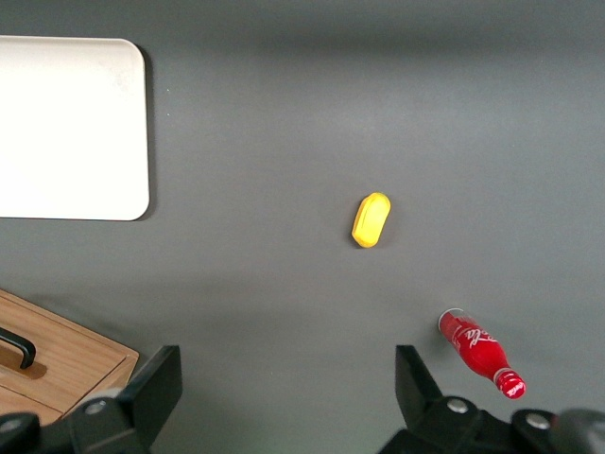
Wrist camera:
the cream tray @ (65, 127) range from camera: 54.7 centimeters
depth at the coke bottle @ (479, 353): 47.0 centimeters
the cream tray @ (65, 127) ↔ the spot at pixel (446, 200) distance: 59.3 centimeters
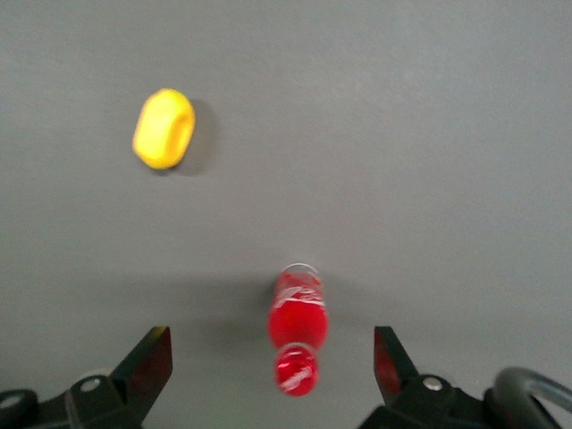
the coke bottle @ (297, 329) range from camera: 25.3 centimeters
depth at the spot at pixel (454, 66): 36.3 centimeters
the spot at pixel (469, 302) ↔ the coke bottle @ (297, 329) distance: 24.7 centimeters
